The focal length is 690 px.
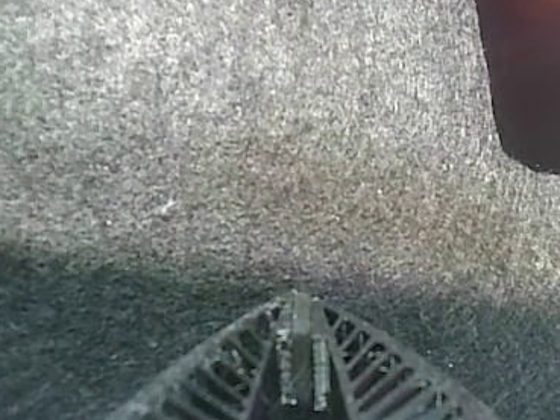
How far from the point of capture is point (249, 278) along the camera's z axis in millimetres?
142

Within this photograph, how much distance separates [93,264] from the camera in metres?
0.138

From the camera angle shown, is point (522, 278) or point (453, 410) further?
point (522, 278)

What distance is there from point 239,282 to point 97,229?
1.16 inches

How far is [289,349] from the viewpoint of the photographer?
11.9 cm

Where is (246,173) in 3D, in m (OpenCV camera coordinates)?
(-0.007, -0.008, 0.144)

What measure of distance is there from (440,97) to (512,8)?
0.029m

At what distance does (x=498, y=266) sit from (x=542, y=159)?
27 millimetres

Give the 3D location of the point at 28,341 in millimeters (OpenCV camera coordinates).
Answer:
(-47, 25, 135)

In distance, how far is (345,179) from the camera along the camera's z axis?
0.147m

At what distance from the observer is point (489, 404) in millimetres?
149

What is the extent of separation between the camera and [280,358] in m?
0.117

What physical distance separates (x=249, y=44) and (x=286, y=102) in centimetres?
1.4

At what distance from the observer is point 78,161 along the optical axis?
139 millimetres

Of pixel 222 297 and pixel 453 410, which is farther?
pixel 222 297

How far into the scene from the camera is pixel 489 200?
0.498ft

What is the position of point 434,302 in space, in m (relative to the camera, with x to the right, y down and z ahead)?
(0.034, 0.020, 0.148)

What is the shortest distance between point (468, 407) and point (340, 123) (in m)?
0.071

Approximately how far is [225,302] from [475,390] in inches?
2.29

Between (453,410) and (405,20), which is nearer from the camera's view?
(453,410)

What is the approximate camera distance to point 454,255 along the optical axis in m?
0.149
